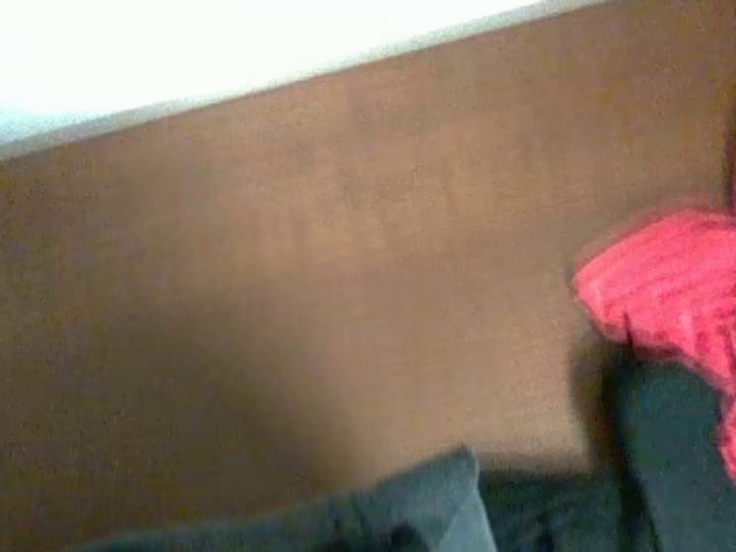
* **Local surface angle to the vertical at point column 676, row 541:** 81 degrees
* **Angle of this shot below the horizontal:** 74 degrees
